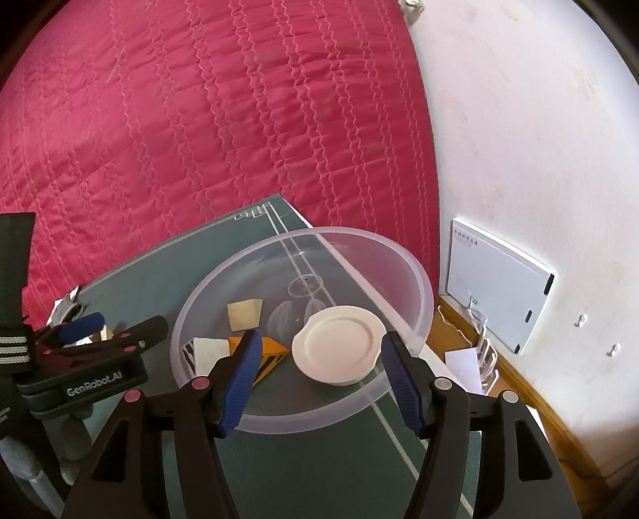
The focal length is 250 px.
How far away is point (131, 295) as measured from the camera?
1.124 ft

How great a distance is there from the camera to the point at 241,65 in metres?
0.39

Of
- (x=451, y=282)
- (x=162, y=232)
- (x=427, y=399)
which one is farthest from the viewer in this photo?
(x=451, y=282)

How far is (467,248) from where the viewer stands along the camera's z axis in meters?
0.70

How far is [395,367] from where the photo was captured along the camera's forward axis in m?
0.09

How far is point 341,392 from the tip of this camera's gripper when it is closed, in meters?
0.06

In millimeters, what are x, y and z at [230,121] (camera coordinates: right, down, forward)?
(-201, -333, 453)

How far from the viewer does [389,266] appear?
22.9 cm

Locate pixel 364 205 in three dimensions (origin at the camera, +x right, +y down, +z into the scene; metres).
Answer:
(0.121, -0.179, 0.649)

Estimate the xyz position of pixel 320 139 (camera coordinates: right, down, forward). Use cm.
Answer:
(0.1, -31.7, 54.0)

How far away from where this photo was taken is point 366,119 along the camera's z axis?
1.785 ft

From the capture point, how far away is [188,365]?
16.0 cm

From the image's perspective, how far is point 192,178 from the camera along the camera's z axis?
486 mm

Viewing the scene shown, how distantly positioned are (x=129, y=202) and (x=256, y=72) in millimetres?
428

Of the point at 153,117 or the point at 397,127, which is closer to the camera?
the point at 153,117

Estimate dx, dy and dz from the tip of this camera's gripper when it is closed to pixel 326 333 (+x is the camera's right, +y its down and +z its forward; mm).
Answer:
(4, 9, 47)

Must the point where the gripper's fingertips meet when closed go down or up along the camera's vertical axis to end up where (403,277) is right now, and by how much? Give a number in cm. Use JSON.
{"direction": "up", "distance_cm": 3.1}

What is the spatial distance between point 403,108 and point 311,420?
2.407 ft

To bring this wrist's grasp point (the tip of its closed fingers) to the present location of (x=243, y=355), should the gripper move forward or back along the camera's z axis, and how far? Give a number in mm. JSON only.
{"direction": "back", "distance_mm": 37}

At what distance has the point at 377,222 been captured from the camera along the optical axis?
2.255ft

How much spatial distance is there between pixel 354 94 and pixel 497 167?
0.42m

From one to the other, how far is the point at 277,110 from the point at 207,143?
0.18 m

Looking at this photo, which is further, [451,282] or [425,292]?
[451,282]

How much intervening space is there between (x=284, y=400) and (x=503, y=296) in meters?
0.73

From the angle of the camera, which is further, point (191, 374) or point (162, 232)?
point (162, 232)

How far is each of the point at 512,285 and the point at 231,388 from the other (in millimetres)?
757

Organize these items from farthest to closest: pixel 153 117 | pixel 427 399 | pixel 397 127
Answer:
pixel 397 127, pixel 153 117, pixel 427 399
